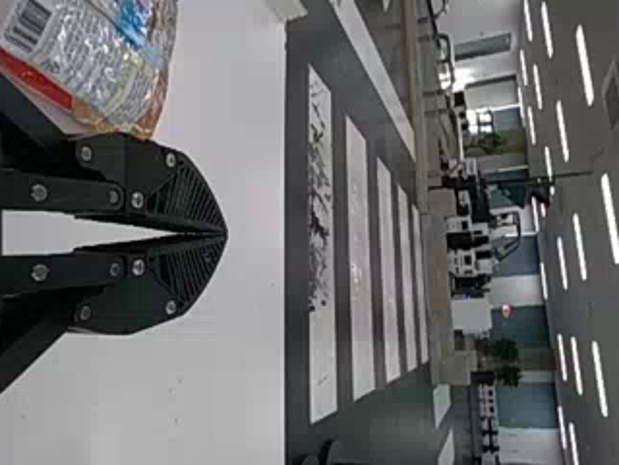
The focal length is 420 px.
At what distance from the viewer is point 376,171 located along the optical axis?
4.194m

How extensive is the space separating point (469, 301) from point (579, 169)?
3.163 m

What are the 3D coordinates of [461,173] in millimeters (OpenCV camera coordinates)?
(3132, -1218, 8373)

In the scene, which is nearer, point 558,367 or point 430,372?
point 430,372

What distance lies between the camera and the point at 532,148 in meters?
11.906

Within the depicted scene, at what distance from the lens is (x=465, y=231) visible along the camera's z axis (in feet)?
28.763

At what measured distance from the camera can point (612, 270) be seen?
559.9 centimetres

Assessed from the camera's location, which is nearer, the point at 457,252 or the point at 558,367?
the point at 457,252

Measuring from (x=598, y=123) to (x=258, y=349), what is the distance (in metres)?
6.740

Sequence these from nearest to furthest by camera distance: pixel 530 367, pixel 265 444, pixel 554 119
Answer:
pixel 265 444
pixel 554 119
pixel 530 367

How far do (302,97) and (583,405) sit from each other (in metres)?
9.335

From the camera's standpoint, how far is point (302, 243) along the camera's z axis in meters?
2.471

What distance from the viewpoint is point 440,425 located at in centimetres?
631.5

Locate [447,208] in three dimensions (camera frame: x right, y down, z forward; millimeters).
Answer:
(2258, -395, 6652)

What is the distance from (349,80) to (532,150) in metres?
10.512

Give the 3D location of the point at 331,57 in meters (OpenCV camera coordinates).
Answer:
(0.180, -1.368, 3.264)

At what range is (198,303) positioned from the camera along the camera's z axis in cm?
45.6

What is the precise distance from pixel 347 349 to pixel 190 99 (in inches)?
106.67

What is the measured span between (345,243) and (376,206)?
106.5 cm

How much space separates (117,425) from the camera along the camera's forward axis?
1.156ft

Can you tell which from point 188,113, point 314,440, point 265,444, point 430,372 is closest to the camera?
point 188,113

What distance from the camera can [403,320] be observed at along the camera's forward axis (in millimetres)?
4652

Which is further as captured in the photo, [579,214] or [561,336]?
[561,336]
